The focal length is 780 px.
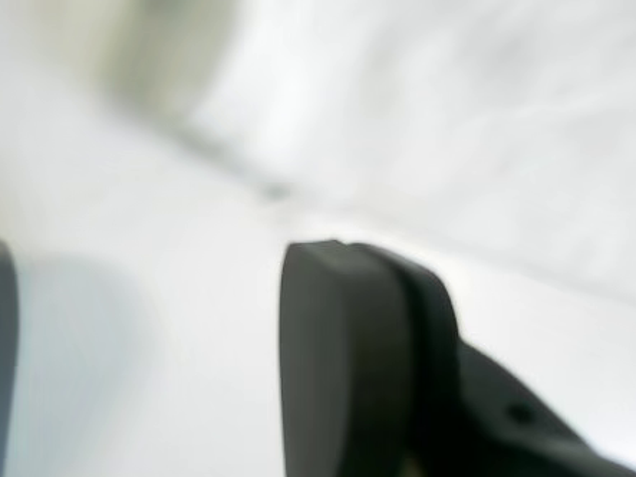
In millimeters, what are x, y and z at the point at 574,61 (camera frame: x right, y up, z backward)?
(52, 36, -184)

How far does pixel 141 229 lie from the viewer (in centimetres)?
12.6

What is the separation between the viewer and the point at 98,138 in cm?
12.2

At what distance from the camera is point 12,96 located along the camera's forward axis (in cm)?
11.5

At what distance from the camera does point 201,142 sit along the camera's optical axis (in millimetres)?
132

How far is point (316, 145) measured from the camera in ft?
0.48

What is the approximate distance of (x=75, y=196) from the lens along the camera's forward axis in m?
0.12

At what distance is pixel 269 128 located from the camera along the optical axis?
0.461 ft

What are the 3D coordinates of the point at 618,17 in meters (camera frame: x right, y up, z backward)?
(0.063, 0.047, -0.192)

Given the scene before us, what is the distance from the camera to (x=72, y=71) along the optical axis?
0.394 ft

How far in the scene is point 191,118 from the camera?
132mm

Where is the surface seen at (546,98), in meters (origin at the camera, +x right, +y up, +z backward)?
(0.046, 0.028, -0.179)
